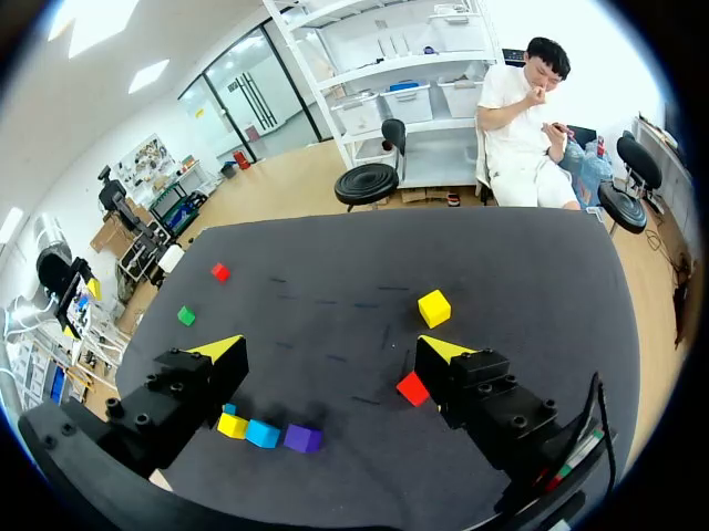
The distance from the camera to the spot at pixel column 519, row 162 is 75 centimetres.
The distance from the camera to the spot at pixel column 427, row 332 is 26 centimetres.
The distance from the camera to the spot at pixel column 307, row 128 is 332 centimetres.
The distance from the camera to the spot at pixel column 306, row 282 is 40 centimetres.
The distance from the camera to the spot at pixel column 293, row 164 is 322 centimetres.
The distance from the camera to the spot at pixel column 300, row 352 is 31 centimetres.
